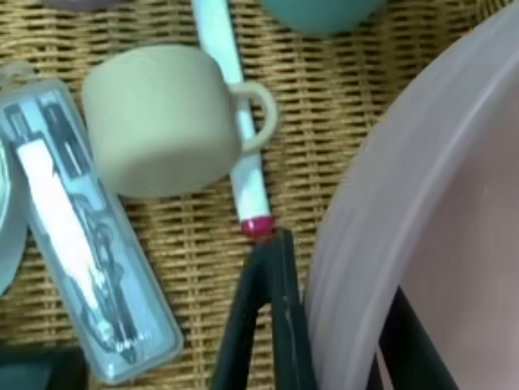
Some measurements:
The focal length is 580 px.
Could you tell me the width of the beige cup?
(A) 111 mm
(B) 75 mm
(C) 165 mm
B
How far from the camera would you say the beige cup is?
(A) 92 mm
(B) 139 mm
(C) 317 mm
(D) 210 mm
D
